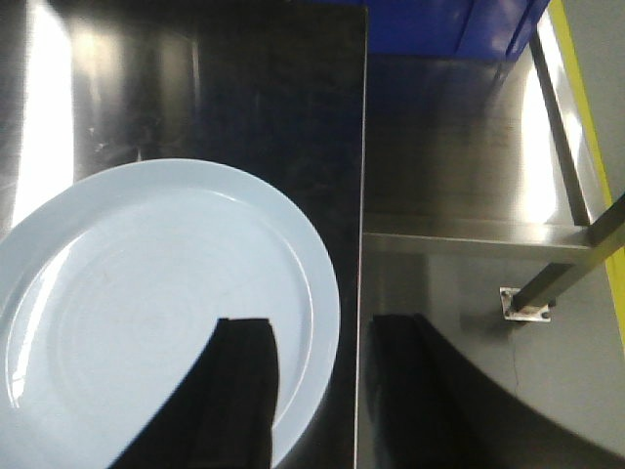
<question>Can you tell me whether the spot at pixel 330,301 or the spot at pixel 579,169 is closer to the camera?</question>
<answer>The spot at pixel 330,301</answer>
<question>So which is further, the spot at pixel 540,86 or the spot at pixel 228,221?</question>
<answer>The spot at pixel 540,86</answer>
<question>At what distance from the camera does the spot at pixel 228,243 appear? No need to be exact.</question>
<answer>276 millimeters</answer>
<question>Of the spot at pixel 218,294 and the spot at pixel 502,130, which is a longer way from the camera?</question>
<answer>The spot at pixel 502,130</answer>
